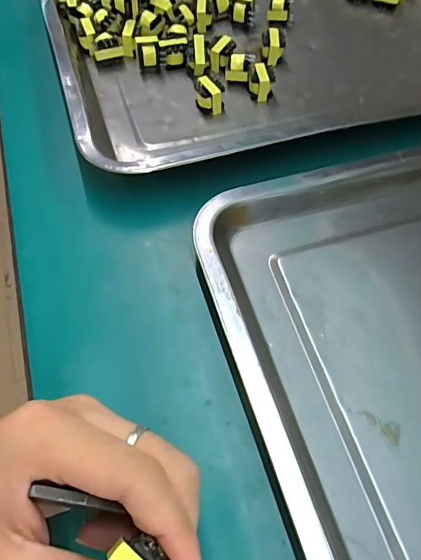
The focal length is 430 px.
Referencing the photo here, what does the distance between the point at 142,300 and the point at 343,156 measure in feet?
0.590

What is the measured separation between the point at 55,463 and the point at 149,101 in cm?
30.4

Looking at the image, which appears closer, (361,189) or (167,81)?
(361,189)

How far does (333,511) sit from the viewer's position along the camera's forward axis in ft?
0.743

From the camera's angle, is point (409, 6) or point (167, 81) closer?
point (167, 81)

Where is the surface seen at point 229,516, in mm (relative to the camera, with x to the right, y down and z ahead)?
(11, 128, 224)

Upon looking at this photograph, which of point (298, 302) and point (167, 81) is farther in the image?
point (167, 81)

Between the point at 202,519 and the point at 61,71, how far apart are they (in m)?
0.332

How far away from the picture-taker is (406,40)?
1.380 ft

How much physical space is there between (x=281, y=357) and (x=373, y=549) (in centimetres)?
11.3

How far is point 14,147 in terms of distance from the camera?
0.343 meters

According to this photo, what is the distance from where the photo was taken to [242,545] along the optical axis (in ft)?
0.713

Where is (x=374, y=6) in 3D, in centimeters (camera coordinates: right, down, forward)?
(16.4, -27.2, 43.9)

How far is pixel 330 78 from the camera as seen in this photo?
38.7 cm

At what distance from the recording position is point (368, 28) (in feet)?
1.406

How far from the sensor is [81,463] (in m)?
0.146

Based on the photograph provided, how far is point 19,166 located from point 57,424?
0.243 metres

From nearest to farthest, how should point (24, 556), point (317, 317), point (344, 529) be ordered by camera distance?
point (24, 556), point (344, 529), point (317, 317)

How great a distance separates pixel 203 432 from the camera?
24.5 cm

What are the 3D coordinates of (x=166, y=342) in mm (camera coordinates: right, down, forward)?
(-28, 41, 271)

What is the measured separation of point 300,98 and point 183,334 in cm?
23.2

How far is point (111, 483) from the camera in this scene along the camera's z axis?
144 mm

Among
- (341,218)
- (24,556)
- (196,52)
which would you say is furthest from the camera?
(196,52)
